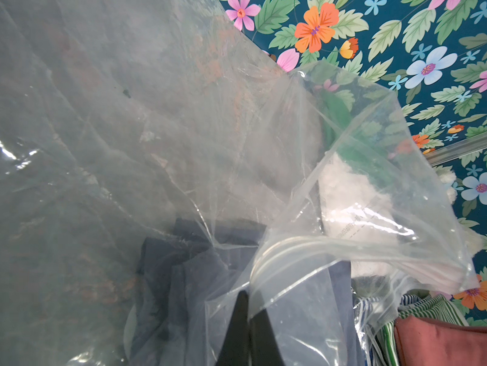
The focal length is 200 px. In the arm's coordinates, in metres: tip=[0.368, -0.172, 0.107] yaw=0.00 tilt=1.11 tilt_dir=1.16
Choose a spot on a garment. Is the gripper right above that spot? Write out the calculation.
Garment: at (431, 342)
Spot straight below the gripper: (178, 300)
Error right in the image: about 0.291 m
Error up in the image: about -0.042 m
Image right, in the arm's axes = (cos(yaw), sin(yaw)) = (cos(0.00), sin(0.00)) = (1.000, 0.000)
Image up, in the arm's axes = (-sin(yaw), cos(yaw)) = (0.000, 1.000)
Move = error right * image right + error up * image up = 0.291 * (1.000, 0.000) + (-0.042) * (0.000, 1.000) = (0.291, -0.042) m
New position = tip + move = (0.368, -0.172) + (0.291, -0.042) = (0.659, -0.214) m
Distance to move = sqrt(0.291^2 + (-0.042)^2) = 0.294 m
Lined up (within 0.02 m)? 0.294 >= 0.02, so no
